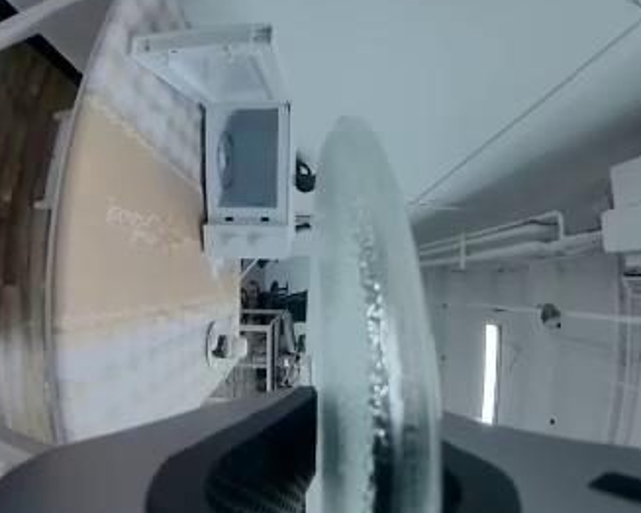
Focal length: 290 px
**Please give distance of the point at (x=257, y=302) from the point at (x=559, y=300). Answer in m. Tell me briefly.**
Somewhere around 3.89 m.

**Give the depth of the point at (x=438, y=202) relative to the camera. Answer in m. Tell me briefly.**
Its depth is about 3.04 m.

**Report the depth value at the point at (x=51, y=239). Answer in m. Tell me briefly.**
Its depth is about 0.32 m.

